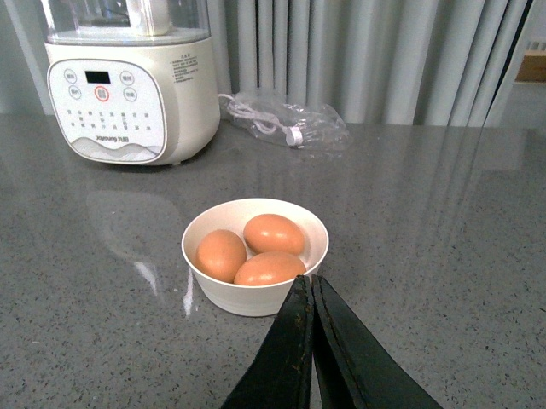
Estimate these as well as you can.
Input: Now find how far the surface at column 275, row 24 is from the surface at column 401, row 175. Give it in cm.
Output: Approx. 34.1 cm
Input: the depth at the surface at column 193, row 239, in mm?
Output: Approx. 283 mm
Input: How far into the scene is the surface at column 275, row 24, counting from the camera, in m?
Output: Approx. 0.582 m
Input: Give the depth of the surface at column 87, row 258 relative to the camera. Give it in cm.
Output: Approx. 32.3 cm
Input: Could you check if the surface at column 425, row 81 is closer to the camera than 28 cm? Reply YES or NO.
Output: NO
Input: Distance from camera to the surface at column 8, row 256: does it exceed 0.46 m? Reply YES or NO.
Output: NO
